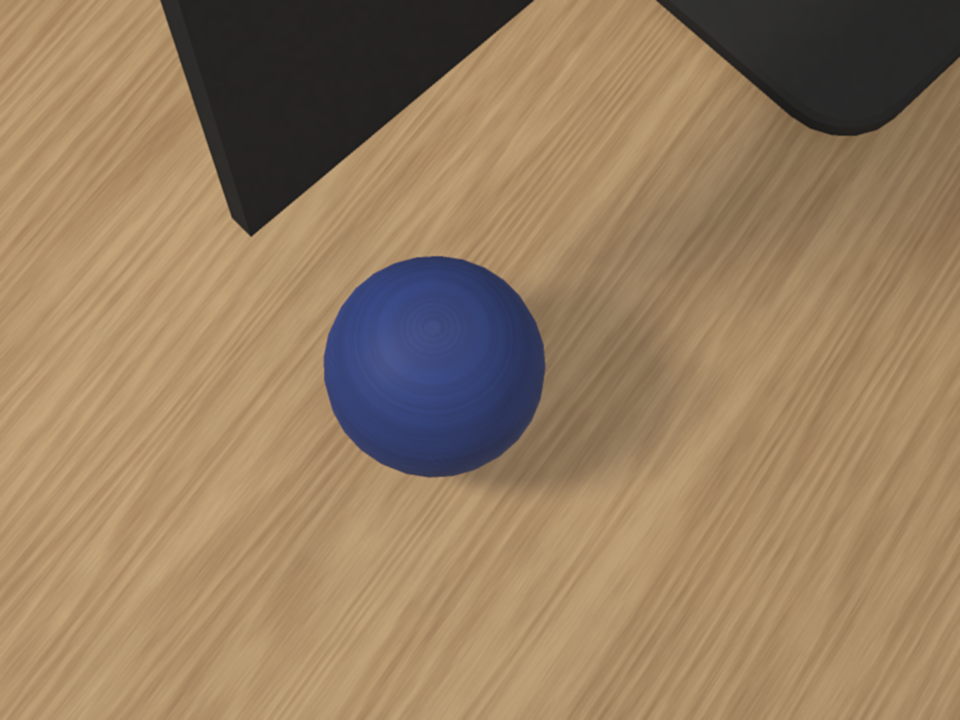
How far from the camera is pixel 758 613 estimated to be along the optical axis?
46.1cm

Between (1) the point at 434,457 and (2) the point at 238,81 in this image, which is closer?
(2) the point at 238,81

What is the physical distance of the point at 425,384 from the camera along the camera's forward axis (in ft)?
1.371

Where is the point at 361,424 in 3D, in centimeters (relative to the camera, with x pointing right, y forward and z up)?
(-3.4, 43.1, -1.9)

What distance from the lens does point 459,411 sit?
1.382ft

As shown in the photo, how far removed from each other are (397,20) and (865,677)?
9.51 inches

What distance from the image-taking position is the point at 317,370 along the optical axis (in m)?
0.486

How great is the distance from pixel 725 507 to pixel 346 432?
12.3cm

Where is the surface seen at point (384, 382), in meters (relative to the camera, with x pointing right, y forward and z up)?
(-0.027, 0.421, -0.006)

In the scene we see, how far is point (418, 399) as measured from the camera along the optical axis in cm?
41.9

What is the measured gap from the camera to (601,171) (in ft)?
1.678

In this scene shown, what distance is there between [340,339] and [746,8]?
19.9 cm

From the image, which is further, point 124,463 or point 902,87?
point 902,87

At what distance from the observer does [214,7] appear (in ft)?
1.008

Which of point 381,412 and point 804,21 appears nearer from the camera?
point 381,412

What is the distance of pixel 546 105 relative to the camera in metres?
0.520

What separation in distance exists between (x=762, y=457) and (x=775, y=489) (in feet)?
0.036
